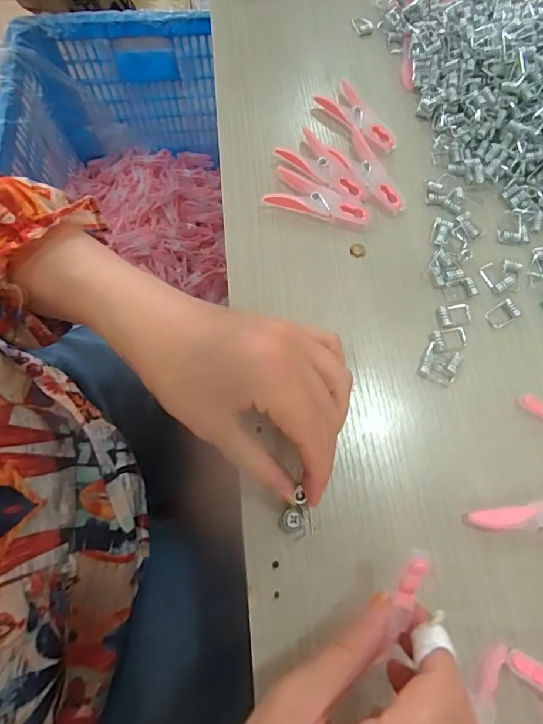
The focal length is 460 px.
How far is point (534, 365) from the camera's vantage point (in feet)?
1.002

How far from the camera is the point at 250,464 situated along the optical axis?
0.818 feet

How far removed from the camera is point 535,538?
28.4 centimetres

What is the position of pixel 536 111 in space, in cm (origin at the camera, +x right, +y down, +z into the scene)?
(20.5, -19.2, 30.8)

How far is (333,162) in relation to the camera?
32.7 cm

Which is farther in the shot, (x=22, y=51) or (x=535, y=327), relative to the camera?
(x=22, y=51)

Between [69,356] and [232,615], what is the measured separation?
276 mm

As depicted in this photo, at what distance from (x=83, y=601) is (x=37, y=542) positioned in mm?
97

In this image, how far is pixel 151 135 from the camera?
1.120 metres

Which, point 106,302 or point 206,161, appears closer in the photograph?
point 106,302

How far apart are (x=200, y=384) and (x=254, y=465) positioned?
49 mm

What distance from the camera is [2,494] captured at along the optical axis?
0.885 ft

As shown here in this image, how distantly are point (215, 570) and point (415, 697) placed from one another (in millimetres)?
288

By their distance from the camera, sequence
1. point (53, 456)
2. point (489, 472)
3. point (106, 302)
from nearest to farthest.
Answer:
point (106, 302), point (489, 472), point (53, 456)

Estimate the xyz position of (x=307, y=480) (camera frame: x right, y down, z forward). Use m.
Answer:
(0.020, 0.054, 0.247)

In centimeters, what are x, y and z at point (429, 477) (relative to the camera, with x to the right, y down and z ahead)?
(9.6, 6.4, 29.3)

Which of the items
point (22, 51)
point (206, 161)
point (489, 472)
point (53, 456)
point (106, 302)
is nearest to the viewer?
point (106, 302)

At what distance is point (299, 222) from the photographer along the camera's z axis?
32.7cm

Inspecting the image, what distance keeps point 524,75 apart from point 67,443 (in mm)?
428

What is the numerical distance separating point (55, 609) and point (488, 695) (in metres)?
0.230

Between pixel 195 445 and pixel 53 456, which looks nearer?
pixel 53 456

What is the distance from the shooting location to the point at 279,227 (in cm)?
32.6

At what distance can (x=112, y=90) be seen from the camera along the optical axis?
3.164ft
